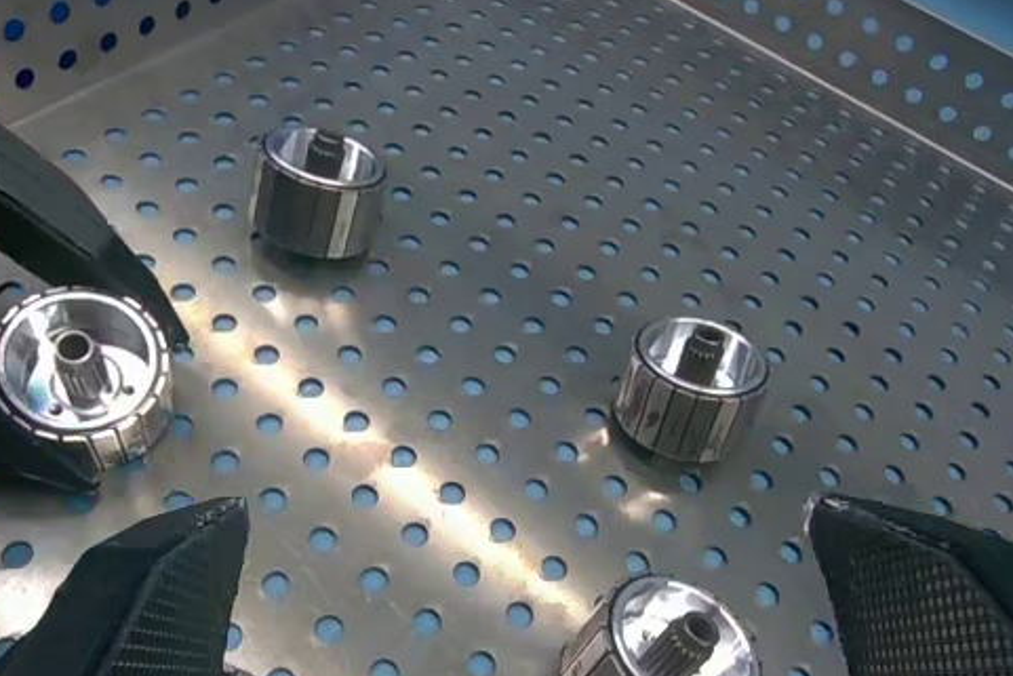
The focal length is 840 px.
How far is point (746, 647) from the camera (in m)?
0.177
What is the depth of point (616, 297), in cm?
26.8
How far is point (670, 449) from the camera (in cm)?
22.4
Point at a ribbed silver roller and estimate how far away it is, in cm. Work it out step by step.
Position in the image: (693, 378)
Edges: (668, 457), (715, 322)
Size in pixels = √((715 - 668)² + (457 - 322)²) = 143 px
True size ≈ 3.9 cm
Depth = focal length × true size / size in pixels = 840 × 3.9 / 143 = 22.9 cm
